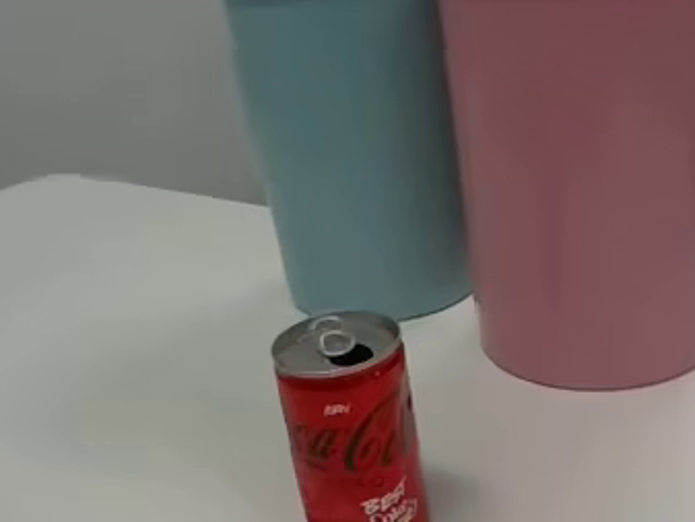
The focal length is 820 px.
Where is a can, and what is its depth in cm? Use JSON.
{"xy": [351, 471], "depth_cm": 32.2}
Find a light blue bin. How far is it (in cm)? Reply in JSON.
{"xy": [351, 135], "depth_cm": 49.8}
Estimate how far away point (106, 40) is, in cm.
157.9
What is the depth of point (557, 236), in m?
0.418
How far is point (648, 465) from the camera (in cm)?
39.4
